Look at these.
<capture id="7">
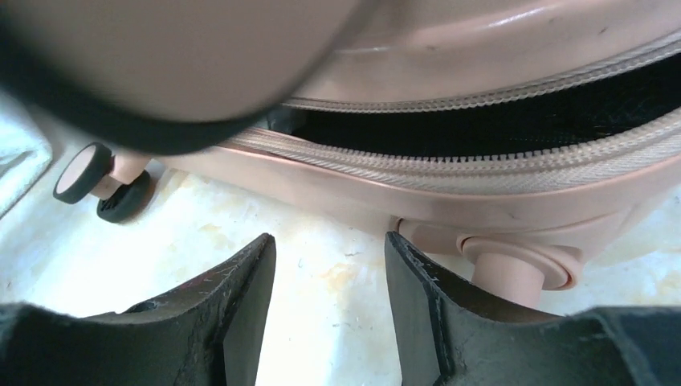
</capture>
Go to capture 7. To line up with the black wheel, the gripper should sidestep left.
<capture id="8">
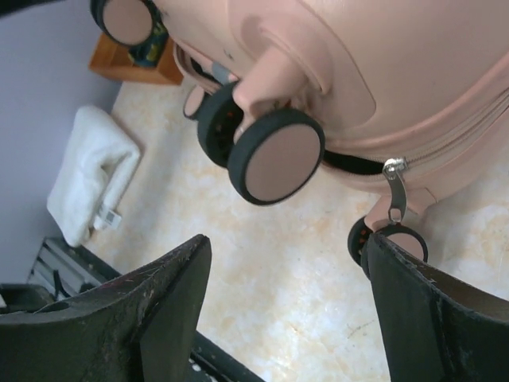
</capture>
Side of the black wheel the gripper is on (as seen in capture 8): left
